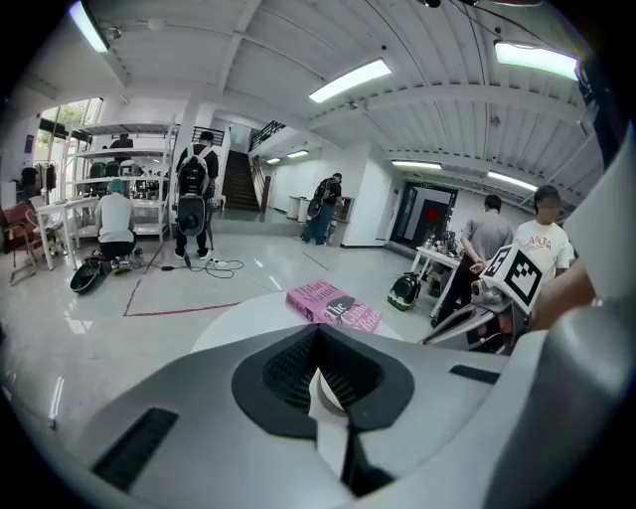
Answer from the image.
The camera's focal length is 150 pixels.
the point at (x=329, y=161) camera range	13.1 feet
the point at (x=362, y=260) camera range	10.5 feet
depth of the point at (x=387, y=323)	4.6 feet
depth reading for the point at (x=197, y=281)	4.2 feet
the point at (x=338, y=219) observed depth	12.0 feet
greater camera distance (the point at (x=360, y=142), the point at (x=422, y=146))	the point at (x=360, y=142)
